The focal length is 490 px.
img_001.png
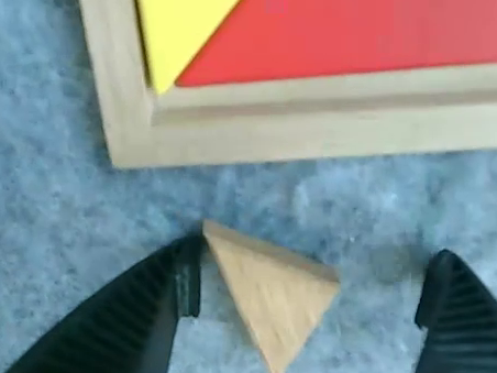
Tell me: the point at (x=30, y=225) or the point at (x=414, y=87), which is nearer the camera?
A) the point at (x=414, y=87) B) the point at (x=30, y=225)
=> A
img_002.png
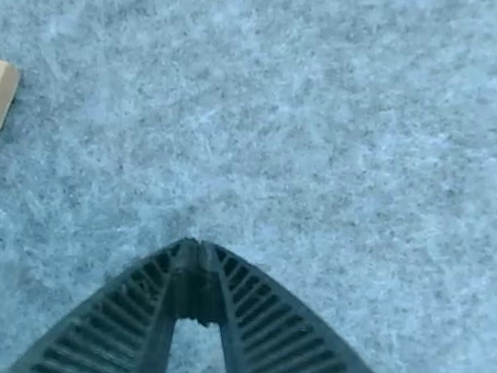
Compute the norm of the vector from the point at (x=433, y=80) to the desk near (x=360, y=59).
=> 21 mm.
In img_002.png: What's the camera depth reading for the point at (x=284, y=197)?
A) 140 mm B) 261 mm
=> A
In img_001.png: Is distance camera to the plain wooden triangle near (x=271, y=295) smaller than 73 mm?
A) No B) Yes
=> A
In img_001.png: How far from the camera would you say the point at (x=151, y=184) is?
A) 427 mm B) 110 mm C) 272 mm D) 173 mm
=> B
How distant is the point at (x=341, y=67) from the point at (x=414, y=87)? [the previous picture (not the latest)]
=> 16 mm.
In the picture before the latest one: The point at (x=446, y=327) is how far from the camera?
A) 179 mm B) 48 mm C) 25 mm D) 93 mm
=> D
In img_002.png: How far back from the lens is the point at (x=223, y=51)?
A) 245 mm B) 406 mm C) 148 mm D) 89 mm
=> C
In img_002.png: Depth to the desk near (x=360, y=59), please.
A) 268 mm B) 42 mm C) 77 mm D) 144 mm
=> D
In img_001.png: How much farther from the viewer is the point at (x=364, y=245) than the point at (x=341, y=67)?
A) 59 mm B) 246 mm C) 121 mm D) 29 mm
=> D
